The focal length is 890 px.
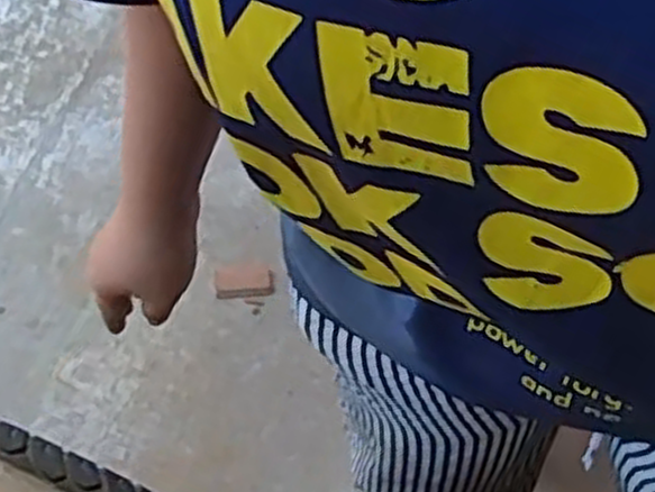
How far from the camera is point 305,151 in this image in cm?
23.5

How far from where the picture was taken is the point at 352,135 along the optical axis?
21.5 centimetres

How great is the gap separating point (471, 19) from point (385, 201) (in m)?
0.067

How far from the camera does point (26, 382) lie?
1.463 metres

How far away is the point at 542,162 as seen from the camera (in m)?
0.195

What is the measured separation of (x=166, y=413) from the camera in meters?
1.397

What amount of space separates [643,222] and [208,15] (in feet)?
0.368

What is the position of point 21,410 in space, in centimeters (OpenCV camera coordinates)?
(-47.2, 25.9, 142.9)

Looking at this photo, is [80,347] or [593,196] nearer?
[593,196]

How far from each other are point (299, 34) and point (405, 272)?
0.111 m

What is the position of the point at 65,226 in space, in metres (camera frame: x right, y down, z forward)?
(-0.454, -0.031, 1.625)

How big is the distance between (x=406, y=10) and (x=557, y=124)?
0.039m

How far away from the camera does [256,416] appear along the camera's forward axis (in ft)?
4.517

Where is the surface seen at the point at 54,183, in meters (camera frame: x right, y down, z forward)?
(-0.485, -0.108, 1.671)

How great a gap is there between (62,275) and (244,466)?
18.83 inches

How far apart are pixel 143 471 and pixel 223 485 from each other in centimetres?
12.9

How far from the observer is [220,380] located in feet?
4.627

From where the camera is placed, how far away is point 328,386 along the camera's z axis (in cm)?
140.2

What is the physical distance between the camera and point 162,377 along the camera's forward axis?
1435 millimetres
